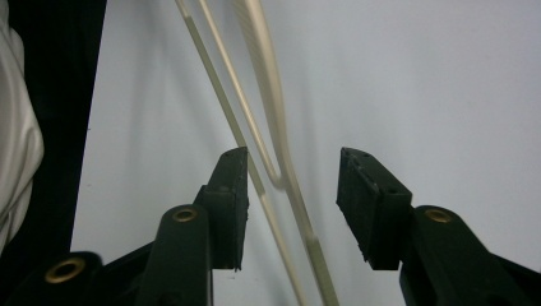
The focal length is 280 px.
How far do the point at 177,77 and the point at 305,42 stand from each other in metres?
0.127

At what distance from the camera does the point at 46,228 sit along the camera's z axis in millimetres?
265

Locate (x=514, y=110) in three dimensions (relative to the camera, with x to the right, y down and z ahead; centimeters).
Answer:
(24.1, -4.2, 27.1)

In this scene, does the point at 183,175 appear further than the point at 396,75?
No

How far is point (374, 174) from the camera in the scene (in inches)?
3.29

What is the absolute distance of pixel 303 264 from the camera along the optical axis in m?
0.213

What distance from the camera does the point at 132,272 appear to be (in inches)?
2.60

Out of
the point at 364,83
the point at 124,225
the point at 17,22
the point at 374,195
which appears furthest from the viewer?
the point at 17,22

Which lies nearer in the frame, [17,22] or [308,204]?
[308,204]

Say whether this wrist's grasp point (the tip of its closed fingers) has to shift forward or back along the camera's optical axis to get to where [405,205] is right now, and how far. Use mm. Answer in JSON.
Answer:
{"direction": "back", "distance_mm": 38}

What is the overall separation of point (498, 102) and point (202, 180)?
0.963 ft

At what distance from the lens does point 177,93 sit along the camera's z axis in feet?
0.810

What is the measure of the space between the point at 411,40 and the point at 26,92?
0.388 metres

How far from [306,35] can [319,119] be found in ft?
0.299

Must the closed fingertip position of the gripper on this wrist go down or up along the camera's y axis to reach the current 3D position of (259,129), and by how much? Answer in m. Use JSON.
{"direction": "up", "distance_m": 0.027}

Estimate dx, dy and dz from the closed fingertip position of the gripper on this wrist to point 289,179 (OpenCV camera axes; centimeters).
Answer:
(0.7, 1.6, 11.9)

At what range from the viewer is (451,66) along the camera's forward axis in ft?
0.918

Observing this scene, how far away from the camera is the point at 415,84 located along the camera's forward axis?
10.62 inches

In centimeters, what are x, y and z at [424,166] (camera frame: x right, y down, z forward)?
(13.7, 1.2, 24.5)

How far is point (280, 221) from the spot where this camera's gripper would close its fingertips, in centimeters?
11.9

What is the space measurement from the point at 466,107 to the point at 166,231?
30.1 cm

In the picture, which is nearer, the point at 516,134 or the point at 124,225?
the point at 124,225

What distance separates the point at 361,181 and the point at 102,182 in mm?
210

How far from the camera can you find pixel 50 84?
28.7 centimetres

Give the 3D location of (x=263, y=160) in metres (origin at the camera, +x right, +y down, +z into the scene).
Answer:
(-0.006, 0.006, 0.235)

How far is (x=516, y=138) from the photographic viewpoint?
0.859 ft

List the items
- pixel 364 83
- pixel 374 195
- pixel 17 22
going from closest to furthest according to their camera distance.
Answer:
pixel 374 195, pixel 364 83, pixel 17 22
